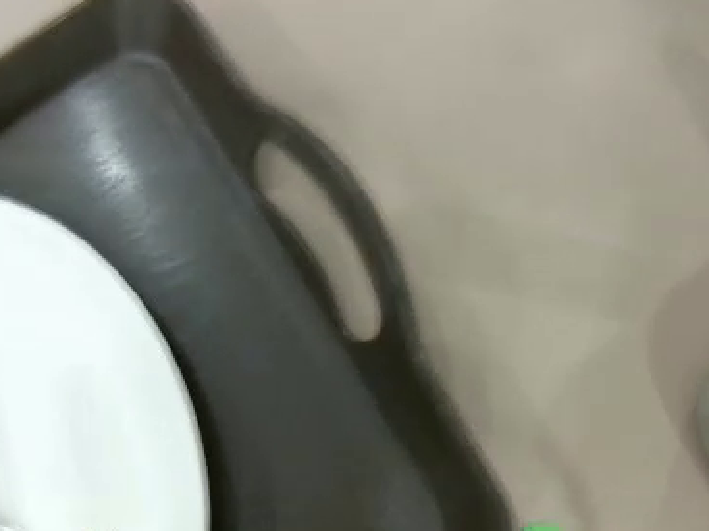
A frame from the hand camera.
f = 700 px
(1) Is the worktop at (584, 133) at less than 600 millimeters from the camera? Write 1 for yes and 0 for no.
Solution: 1
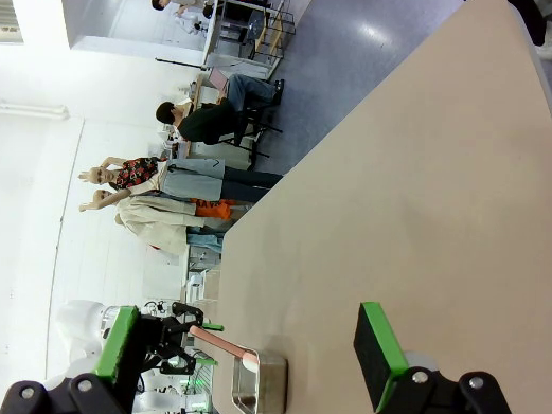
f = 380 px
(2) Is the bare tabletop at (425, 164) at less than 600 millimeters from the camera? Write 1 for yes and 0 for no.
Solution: 1
